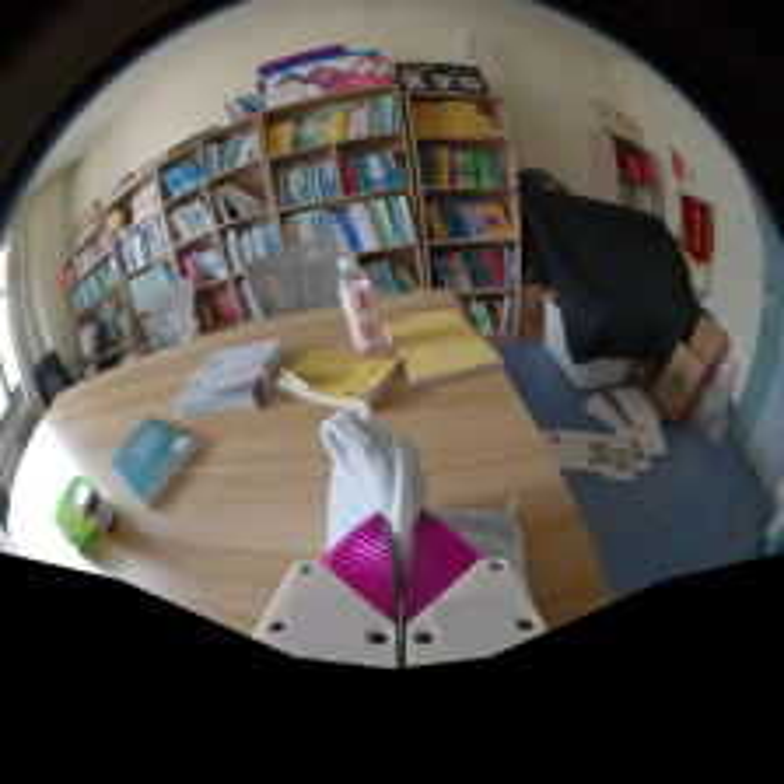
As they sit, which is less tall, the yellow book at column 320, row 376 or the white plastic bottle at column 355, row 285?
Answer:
the yellow book
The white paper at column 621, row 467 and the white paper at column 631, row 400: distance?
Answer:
about 530mm
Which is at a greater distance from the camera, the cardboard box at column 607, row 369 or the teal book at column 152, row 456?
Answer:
the cardboard box
